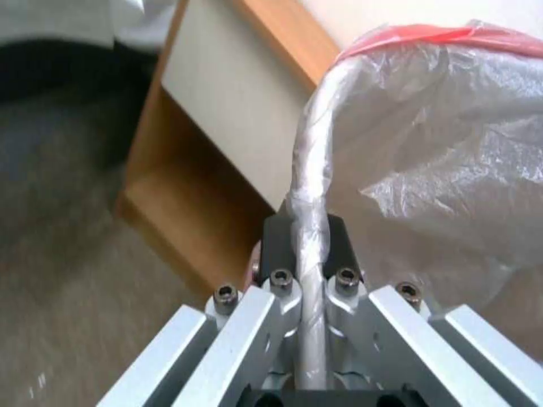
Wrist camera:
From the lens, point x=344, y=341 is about 9.6 cm away.
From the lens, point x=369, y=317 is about 8.5 cm away.
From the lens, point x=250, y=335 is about 7.5 cm away.
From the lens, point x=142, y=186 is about 59.1 cm away.
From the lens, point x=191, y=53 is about 40.3 cm away.
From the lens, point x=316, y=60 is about 42.2 cm away.
